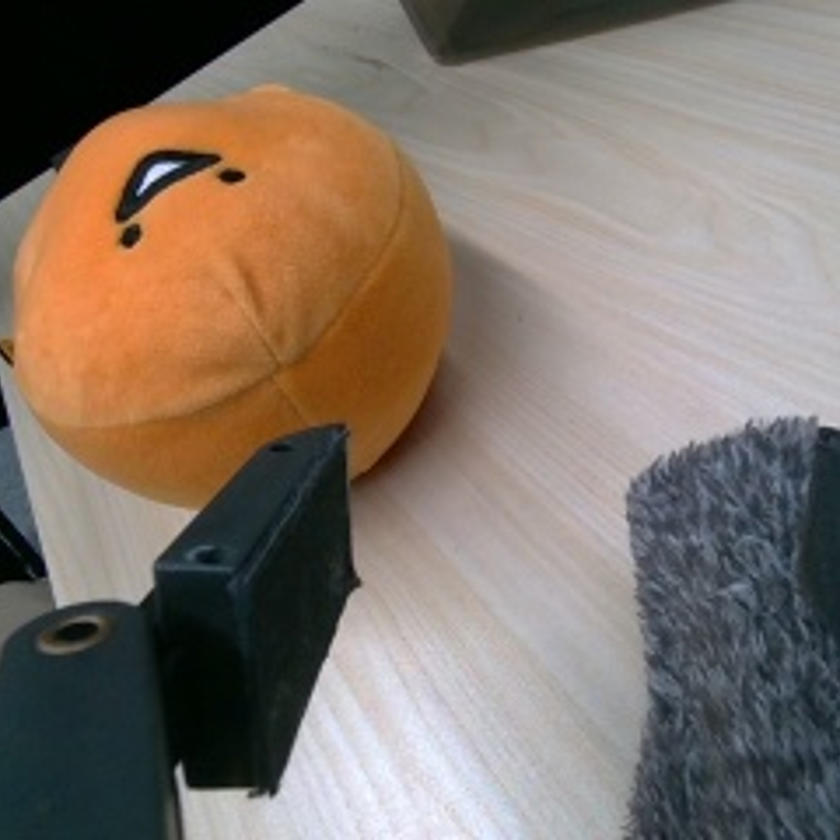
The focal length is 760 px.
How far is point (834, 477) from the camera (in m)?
0.09
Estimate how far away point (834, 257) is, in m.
0.22
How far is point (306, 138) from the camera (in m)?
0.19
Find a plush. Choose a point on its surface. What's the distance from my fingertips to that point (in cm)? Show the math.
Where the fingertips would meet: pixel (563, 464), depth ~ 11.2 cm
Plush: pixel (232, 267), depth ~ 16.8 cm
Ahead = object depth - fingertip depth = 16.8 - 11.2 = 5.6 cm
Right of the fingertips ~ -6.9 cm
Down from the fingertips ~ -4.0 cm
Total distance = sqrt(ahead**2 + right**2 + down**2) = sqrt(5.6**2 + (-6.9)**2 + (-4.0)**2) = 9.7 cm
